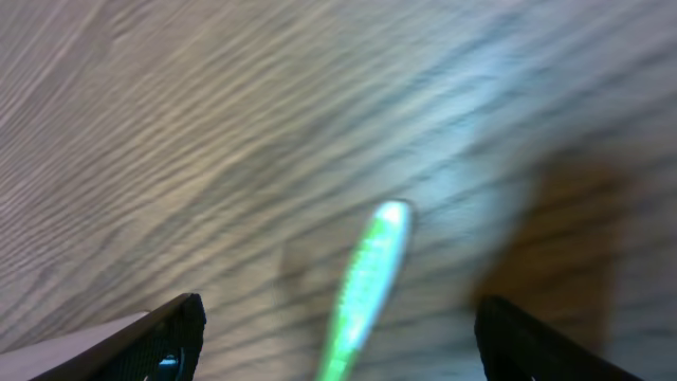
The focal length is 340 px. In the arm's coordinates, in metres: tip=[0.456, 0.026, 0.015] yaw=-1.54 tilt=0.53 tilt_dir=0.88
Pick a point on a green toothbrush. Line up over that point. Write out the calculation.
Green toothbrush: at (379, 250)
Where the gripper would land: (363, 286)
Error right in the picture ≈ 0.005 m
Error up in the picture ≈ 0.013 m
Picture right, in the arm's axes = (cos(yaw), sin(yaw)) = (cos(-1.54), sin(-1.54)) = (0.031, -1.000)
Picture up, in the arm's axes = (-sin(yaw), cos(yaw)) = (1.000, 0.031)
Move = error right * picture right + error up * picture up = 0.005 * (0.031, -1.000) + 0.013 * (1.000, 0.031) = (0.013, -0.005) m
New position = tip + move = (0.456, 0.026) + (0.013, -0.005) = (0.469, 0.021) m
Length of the move = sqrt(0.013^2 + (-0.005)^2) = 0.014 m
Already lined up (within 0.02 m)? 0.014 < 0.02, so yes
